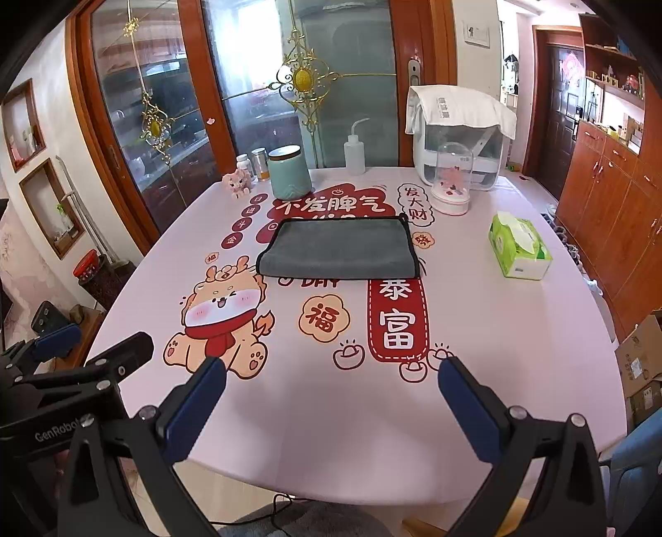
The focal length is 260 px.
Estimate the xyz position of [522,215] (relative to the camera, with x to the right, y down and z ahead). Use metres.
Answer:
(0.532, -0.192, 0.542)

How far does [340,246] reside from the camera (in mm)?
496

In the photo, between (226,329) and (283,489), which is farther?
(226,329)

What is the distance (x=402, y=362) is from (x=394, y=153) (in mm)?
747

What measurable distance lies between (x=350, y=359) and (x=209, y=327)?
0.255m

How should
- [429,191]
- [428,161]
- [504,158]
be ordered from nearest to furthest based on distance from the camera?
1. [428,161]
2. [429,191]
3. [504,158]

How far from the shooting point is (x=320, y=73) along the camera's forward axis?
1.973ft

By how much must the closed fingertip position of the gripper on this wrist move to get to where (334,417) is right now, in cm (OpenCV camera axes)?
(0.2, 13.5, 16.3)

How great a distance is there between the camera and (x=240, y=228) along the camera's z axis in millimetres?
616

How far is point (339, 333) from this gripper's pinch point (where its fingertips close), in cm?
25.1

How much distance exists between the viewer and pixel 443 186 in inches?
21.33

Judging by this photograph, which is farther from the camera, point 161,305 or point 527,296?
point 161,305

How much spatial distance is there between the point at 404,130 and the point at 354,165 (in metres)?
0.219

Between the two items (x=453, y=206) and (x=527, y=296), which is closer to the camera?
(x=527, y=296)

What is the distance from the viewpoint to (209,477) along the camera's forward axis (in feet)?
0.775

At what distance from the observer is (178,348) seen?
384 mm

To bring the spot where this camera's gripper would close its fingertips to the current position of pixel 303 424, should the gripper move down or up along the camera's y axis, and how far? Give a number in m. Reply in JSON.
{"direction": "down", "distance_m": 0.145}

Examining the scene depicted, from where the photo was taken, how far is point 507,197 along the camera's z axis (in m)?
0.606

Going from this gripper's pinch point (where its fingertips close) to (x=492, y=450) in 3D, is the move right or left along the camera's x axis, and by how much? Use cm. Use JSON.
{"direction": "right", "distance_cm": 5.2}

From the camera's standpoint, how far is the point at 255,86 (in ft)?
2.088

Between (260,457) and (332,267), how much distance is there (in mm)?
326

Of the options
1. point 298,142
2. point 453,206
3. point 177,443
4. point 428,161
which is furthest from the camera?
point 298,142

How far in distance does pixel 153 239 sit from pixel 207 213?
858 mm

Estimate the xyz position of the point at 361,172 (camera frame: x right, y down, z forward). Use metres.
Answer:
(0.094, -0.356, 0.752)

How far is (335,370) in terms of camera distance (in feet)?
1.107

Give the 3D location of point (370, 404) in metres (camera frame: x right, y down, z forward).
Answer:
(0.050, 0.156, 0.299)

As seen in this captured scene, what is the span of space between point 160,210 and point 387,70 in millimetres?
1314
